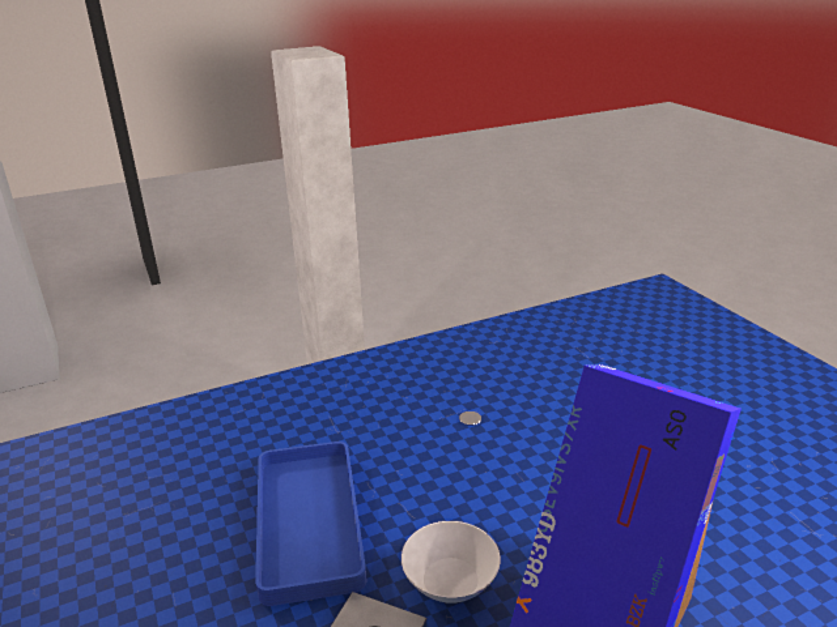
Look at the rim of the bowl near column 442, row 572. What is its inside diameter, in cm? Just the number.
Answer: 8
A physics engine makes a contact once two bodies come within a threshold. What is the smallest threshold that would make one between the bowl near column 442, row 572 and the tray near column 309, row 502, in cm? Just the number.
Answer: 3
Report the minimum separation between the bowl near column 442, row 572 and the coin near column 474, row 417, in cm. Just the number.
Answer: 17
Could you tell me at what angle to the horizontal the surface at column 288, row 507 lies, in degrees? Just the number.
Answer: 0
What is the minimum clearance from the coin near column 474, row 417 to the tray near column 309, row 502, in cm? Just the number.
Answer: 13
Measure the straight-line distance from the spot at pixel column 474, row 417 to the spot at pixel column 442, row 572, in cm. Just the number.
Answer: 22
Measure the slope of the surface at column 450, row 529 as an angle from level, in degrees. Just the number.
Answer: 63
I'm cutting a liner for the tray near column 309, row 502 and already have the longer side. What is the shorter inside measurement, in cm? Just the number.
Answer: 8
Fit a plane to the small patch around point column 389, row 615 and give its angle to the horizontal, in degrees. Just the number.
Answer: 0
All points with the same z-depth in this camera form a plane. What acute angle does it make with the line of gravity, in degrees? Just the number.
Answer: 29
